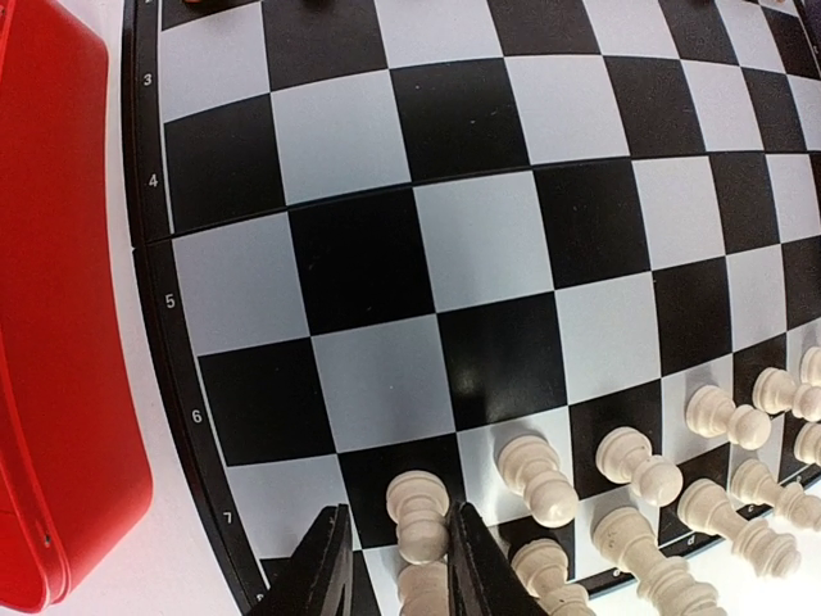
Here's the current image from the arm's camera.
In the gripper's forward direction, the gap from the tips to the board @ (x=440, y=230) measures 1.6 inches.
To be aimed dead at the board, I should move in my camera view up.
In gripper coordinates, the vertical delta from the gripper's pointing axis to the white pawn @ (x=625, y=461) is 0.2 inches up.
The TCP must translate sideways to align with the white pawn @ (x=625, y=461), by 2.4 inches to the right.
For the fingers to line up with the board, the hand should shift 0.4 inches to the right.
